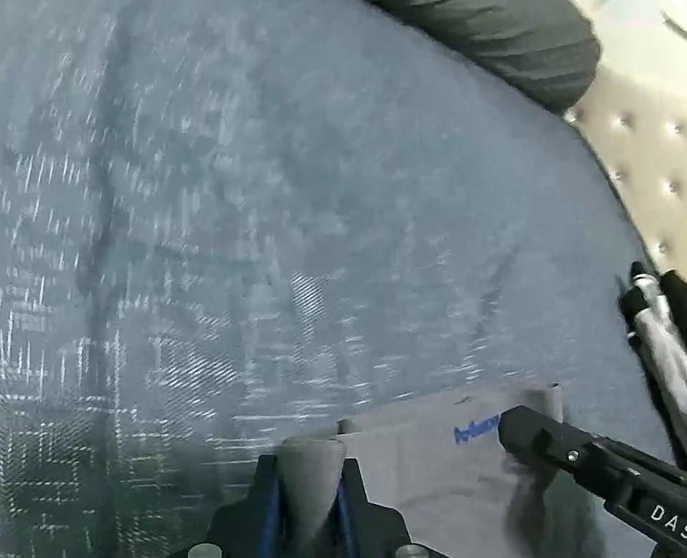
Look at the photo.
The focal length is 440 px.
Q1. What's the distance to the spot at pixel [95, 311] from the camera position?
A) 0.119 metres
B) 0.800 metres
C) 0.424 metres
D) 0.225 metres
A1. A)

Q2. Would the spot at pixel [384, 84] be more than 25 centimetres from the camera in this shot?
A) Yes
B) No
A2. A)

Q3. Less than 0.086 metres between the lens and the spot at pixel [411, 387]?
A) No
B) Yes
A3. A)

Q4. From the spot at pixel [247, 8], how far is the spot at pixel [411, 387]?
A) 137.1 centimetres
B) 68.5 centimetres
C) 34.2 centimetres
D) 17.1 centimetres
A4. C)

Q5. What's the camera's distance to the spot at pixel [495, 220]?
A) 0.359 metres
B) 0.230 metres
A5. A)

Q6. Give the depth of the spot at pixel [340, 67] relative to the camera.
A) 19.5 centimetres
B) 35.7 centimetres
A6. B)

